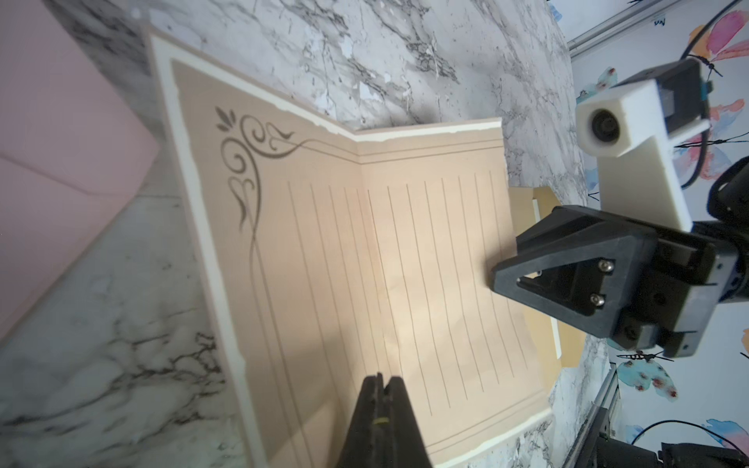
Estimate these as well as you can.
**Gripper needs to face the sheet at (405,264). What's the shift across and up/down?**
Jog 15 mm to the right and 12 mm up.

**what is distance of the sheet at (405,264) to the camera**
143 mm.

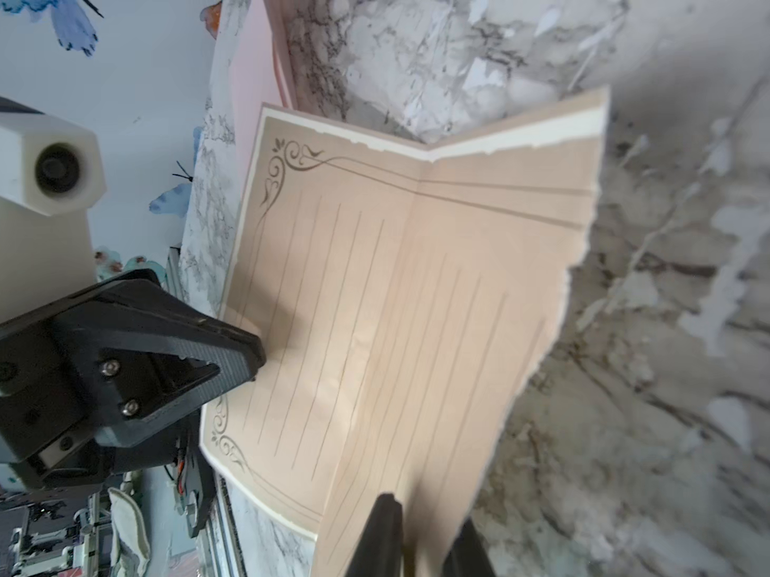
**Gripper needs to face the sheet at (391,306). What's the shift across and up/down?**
Jog 7 mm to the left and 30 mm up.

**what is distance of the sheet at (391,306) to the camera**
135 mm.

